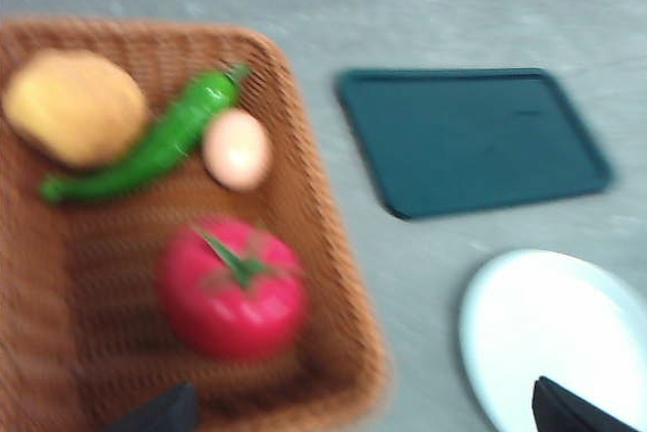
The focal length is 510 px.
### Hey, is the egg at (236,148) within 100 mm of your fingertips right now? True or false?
false

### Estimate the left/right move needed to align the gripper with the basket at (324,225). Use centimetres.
Approximately 2.8 cm to the left.

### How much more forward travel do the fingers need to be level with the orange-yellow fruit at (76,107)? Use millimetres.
About 209 mm, forward only.

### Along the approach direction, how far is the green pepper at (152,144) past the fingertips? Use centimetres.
That'd be 25.6 cm.

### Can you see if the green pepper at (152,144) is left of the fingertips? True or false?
true

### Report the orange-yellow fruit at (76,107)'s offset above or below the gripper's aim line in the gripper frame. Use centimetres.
Go 5.4 cm up.

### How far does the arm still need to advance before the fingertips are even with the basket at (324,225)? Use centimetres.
It's 21.6 cm.

